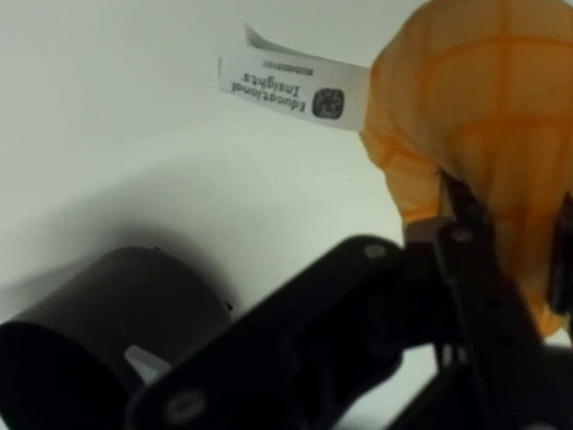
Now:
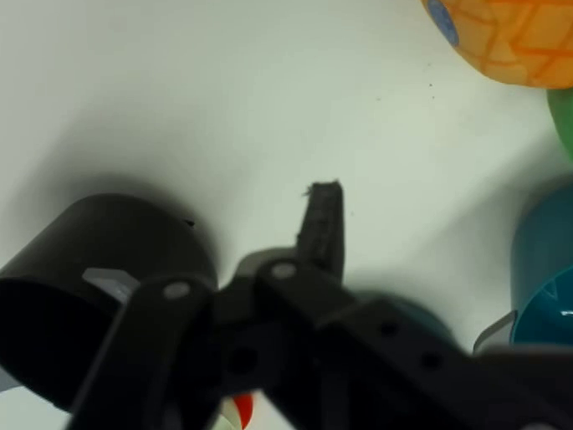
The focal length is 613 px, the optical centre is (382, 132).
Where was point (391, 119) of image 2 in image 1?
hidden
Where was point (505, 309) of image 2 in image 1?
out of view
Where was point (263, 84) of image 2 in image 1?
[358, 213]
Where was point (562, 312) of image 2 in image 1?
out of view
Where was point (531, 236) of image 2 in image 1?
out of view
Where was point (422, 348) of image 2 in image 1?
on the gripper
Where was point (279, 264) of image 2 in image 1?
on the gripper
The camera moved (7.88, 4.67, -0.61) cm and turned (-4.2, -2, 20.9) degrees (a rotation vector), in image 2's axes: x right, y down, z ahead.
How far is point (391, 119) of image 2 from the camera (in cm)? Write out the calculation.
Same point in image 1: hidden, so can't triangulate
Estimated depth ≈ 34.7 cm
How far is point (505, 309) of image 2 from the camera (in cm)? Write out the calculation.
Same point in image 1: out of view, so can't triangulate
Estimated depth ≈ 39.8 cm
